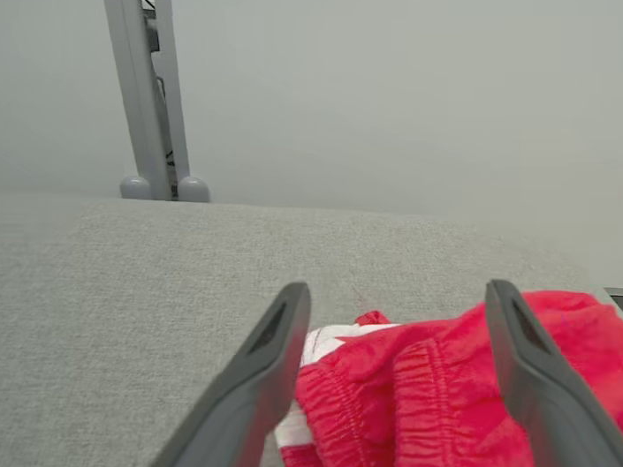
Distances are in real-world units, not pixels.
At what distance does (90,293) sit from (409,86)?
0.465 meters

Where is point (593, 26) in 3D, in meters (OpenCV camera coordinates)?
(0.367, -0.275, 0.524)

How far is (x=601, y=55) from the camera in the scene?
543 millimetres

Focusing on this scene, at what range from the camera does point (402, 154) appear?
633 mm

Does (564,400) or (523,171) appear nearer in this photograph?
(564,400)

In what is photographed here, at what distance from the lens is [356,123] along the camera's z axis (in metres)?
0.608

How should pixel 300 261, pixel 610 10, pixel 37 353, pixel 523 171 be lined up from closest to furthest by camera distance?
pixel 37 353, pixel 300 261, pixel 610 10, pixel 523 171

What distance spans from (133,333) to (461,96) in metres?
0.513

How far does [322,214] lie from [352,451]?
0.252m

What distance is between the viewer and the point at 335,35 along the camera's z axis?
55.0 centimetres

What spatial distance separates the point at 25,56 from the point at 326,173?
376 mm

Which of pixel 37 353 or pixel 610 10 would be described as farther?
pixel 610 10

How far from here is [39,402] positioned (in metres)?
0.203

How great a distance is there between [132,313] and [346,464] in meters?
0.158

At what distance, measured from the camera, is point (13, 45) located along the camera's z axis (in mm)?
557

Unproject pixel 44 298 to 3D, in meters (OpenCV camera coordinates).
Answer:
(-0.141, 0.036, 0.257)

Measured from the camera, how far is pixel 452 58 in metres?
0.556

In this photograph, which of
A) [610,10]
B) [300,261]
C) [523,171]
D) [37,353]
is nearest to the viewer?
[37,353]

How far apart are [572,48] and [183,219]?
53.7 cm

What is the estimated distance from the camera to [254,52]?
0.566 metres

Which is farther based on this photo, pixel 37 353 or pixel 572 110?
pixel 572 110

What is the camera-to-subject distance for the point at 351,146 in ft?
2.061

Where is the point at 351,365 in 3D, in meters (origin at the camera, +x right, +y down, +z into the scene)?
(0.014, 0.050, 0.162)
